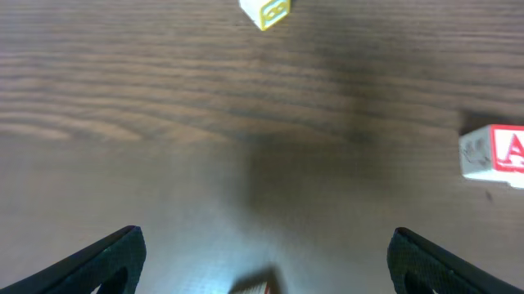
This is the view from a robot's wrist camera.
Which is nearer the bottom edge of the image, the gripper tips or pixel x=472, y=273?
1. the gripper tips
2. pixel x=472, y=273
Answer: 2
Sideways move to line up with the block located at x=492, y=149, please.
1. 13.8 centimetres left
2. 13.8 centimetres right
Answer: 2
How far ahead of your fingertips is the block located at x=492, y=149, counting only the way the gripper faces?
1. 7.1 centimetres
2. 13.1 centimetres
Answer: 1
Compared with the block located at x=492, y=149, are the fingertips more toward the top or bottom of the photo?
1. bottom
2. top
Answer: 1
